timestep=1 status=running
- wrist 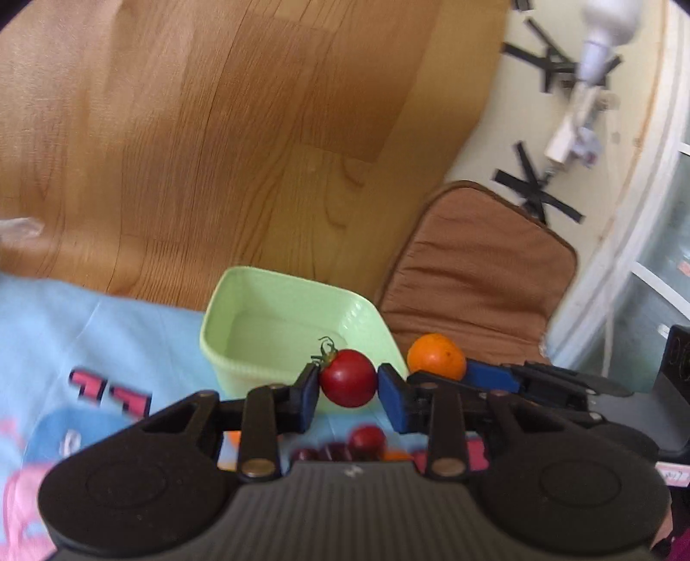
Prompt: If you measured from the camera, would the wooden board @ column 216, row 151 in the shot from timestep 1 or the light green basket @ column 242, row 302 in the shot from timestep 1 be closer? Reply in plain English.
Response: The nearer to the camera, of the wooden board @ column 216, row 151 in the shot from timestep 1 and the light green basket @ column 242, row 302 in the shot from timestep 1, is the wooden board.

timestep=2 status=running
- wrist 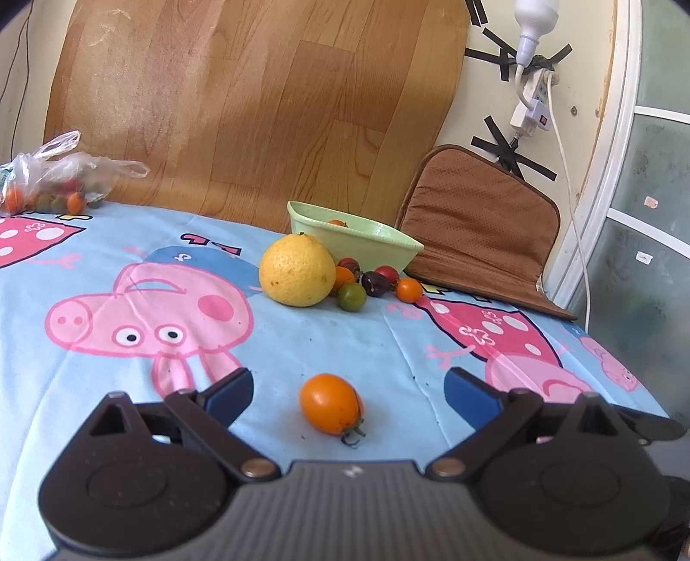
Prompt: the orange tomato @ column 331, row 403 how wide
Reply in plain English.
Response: The orange tomato @ column 331, row 403 is roughly 29 millimeters across.

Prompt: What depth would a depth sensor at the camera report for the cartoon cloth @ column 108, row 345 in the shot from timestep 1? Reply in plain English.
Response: From the lens, the cartoon cloth @ column 108, row 345 in the shot from timestep 1 is about 218 millimeters away.

